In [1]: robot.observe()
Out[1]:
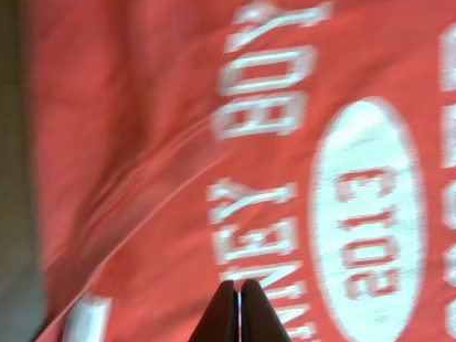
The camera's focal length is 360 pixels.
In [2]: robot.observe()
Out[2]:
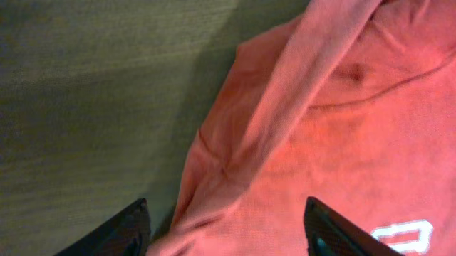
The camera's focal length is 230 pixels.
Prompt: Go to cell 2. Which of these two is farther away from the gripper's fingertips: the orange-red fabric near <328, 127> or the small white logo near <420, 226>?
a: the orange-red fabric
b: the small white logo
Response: b

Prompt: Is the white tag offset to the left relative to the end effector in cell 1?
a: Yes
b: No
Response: a

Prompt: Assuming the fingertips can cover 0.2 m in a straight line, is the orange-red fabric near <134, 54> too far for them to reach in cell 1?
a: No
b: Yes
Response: a

